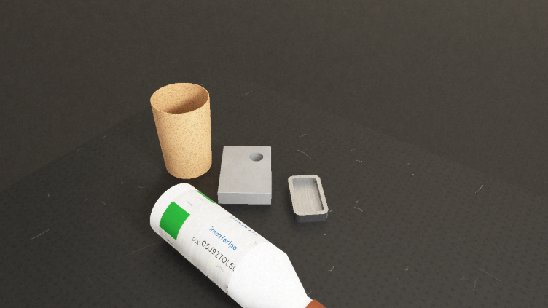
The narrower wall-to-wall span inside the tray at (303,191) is 0.033 m.
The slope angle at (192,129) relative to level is 88°.
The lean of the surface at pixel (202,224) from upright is 72°.
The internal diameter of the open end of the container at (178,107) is 0.071 m.
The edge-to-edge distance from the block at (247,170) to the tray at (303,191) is 0.022 m.
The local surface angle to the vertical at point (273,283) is 57°.
